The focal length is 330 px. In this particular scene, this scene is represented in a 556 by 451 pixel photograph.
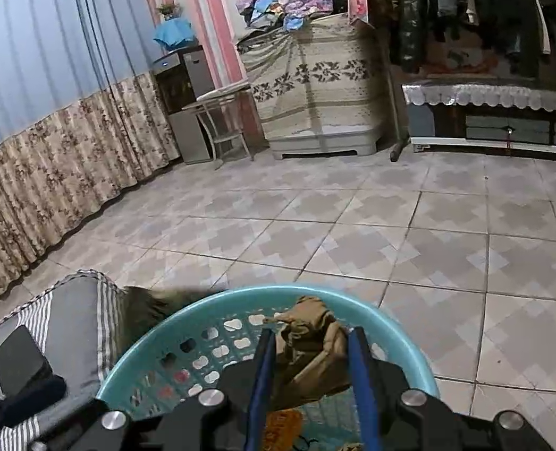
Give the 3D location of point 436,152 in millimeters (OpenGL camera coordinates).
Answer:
(898, 441, -1703)

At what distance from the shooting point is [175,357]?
26.6 centimetres

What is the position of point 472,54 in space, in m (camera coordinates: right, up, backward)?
(1.140, 1.078, -1.541)

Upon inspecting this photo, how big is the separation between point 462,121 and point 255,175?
1.294m

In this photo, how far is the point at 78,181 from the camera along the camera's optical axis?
7.538 ft

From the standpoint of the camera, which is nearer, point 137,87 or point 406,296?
point 406,296

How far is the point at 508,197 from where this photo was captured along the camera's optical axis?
112.9 cm

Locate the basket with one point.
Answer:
(139, 369)

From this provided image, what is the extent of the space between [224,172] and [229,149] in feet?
1.291

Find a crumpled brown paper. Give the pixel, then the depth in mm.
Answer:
(310,348), 113 mm

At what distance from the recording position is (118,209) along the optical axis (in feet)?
7.889

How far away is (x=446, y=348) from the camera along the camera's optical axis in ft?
2.218

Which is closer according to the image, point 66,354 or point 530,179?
point 66,354

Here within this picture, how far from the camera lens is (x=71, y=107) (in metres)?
2.132

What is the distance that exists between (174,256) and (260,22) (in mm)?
1424

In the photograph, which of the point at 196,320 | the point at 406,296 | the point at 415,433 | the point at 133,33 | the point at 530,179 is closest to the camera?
the point at 415,433

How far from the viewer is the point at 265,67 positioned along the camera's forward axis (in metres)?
1.867

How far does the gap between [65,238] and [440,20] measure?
294.4 centimetres

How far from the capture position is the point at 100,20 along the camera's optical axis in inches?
83.62
